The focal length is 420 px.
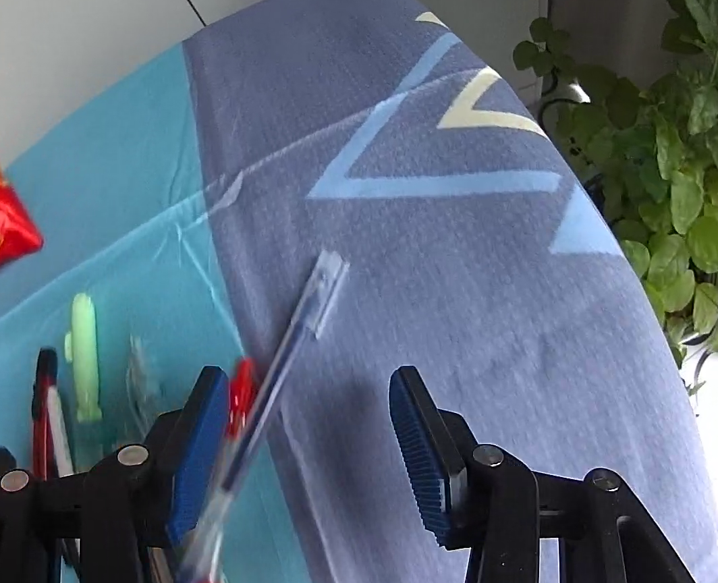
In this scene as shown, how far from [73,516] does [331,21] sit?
0.912ft

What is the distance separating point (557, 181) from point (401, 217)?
6.9 centimetres

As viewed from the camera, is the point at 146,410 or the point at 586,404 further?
the point at 146,410

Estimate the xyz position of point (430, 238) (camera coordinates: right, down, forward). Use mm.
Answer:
(28, -21, 161)

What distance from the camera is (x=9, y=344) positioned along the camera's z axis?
0.198m

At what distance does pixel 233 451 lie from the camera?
13.8cm

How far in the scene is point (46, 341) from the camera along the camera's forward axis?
0.622 feet

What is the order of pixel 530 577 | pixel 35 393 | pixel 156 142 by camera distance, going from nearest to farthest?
pixel 530 577, pixel 35 393, pixel 156 142

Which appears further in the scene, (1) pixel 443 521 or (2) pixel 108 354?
(2) pixel 108 354

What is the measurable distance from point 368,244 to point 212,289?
7.1 centimetres

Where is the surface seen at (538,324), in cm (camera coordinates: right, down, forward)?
(6.5, 1.2, 14.1)

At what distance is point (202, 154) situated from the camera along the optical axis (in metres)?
0.207

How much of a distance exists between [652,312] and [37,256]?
1.119 ft

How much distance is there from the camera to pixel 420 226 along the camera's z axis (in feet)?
0.538

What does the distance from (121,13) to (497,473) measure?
1.841 ft

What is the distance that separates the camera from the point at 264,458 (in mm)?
145

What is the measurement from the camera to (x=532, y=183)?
6.20 inches

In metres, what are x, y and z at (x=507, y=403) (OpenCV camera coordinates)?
(0.052, 0.039, 0.134)

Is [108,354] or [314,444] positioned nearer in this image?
[314,444]

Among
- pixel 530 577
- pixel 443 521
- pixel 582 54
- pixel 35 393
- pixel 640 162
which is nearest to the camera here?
pixel 530 577

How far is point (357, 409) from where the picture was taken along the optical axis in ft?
0.477

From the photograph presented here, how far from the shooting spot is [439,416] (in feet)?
0.322

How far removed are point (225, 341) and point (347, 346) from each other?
52 mm
